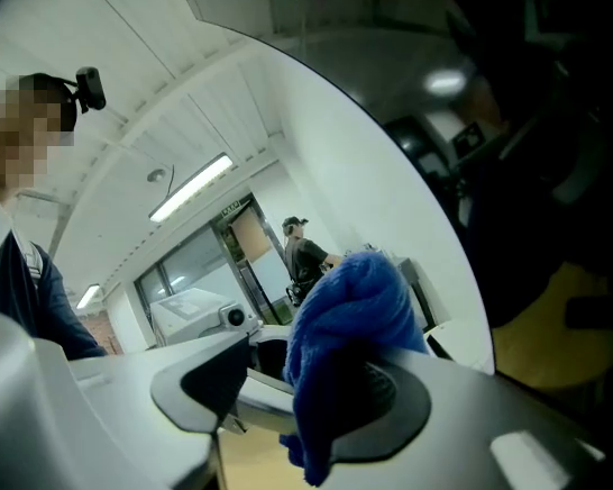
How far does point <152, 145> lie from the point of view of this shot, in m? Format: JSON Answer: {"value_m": 1.176}
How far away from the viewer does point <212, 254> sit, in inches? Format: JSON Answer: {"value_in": 108.8}
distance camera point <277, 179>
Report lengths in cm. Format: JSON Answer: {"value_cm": 243.8}
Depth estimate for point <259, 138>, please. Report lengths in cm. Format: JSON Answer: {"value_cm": 207.9}
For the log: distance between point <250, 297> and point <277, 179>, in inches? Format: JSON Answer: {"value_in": 77.6}
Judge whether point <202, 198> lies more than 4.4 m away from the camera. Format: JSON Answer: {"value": false}
